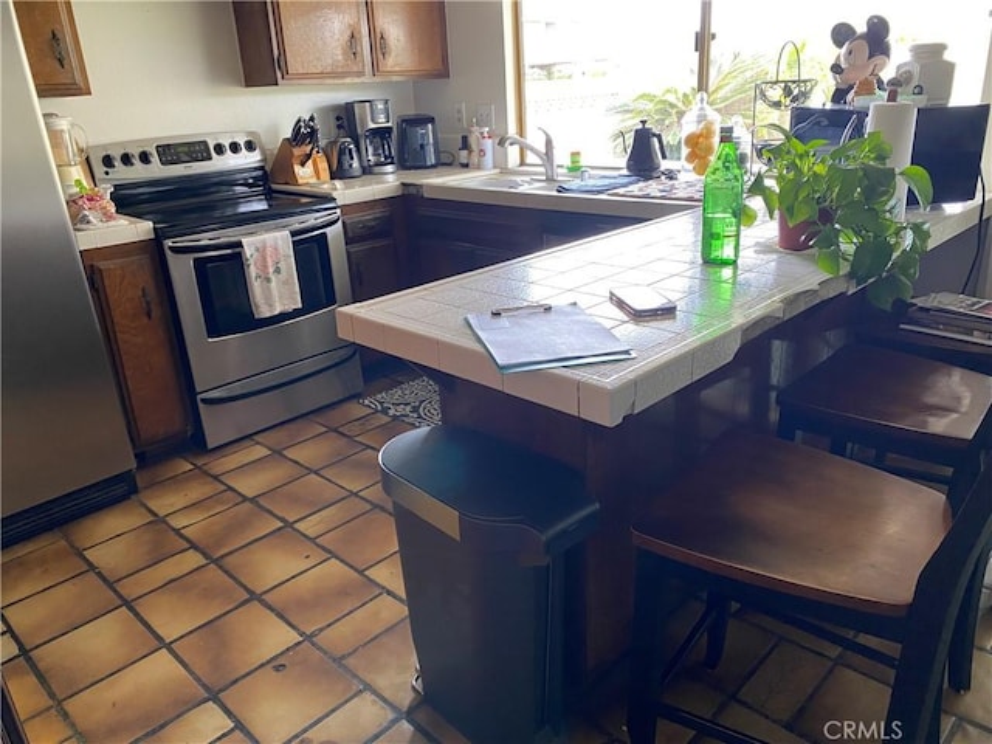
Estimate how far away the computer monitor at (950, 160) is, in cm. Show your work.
Edge pixels: (950, 106), (950, 203)
Real size ≈ 26.9 cm
Size in pixels = 203 − 106 = 97 px
Focal length ≈ 750 px
Distance = focal length × real size / size in pixels = 750 × 26.9 / 97 = 208.0 cm
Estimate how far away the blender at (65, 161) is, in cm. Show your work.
Edge pixels: (51, 112), (72, 196)
Real size ≈ 31.1 cm
Size in pixels = √((72 − 51)² + (196 − 112)²) = 87 px
Distance = focal length × real size / size in pixels = 750 × 31.1 / 87 = 268.1 cm
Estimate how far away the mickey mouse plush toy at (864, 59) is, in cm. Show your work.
Edge pixels: (882, 16), (833, 103)
Real size ≈ 30.6 cm
Size in pixels = √((882 − 833)² + (103 − 16)²) = 100 px
Distance = focal length × real size / size in pixels = 750 × 30.6 / 100 = 229.5 cm
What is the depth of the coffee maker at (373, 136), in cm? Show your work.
Edge pixels: (366, 99), (376, 173)
Real size ≈ 36.4 cm
Size in pixels = √((376 − 366)² + (173 − 99)²) = 75 px
Distance = focal length × real size / size in pixels = 750 × 36.4 / 75 = 364.0 cm
